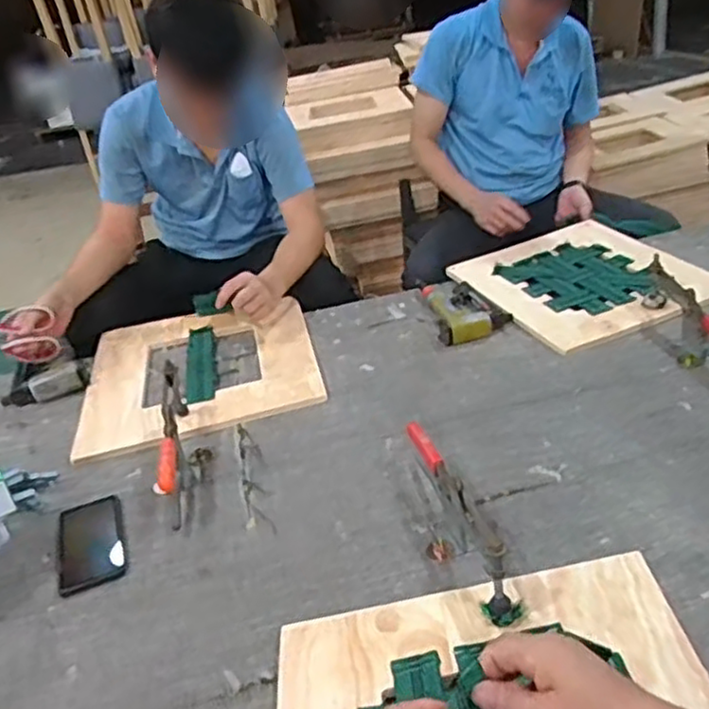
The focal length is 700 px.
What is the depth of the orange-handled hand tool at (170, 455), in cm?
101.3
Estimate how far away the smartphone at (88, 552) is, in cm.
92.0
